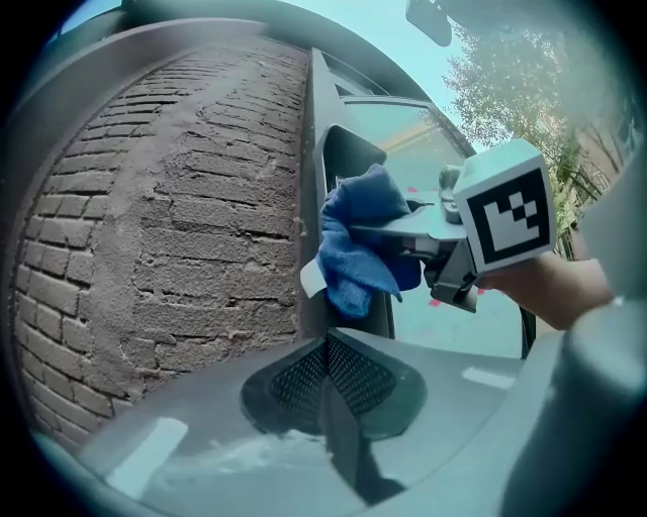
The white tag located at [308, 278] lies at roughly 16.3 centimetres from the camera.
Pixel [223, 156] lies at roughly 29.3 centimetres from the camera.
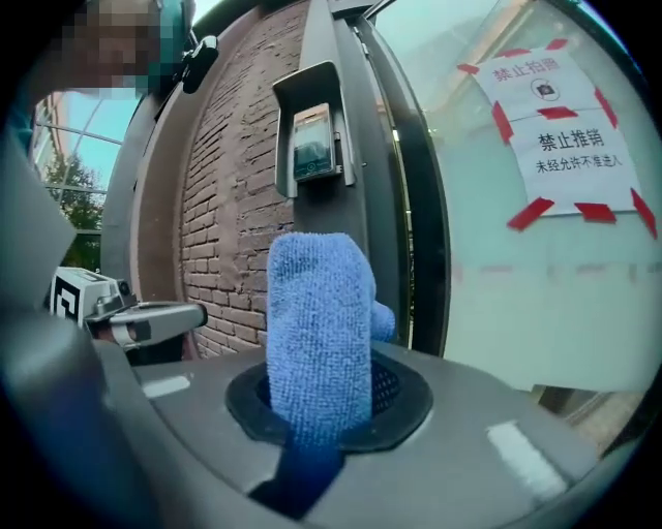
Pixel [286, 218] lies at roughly 42.3 centimetres from the camera.
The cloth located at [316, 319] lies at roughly 5.4 centimetres from the camera.
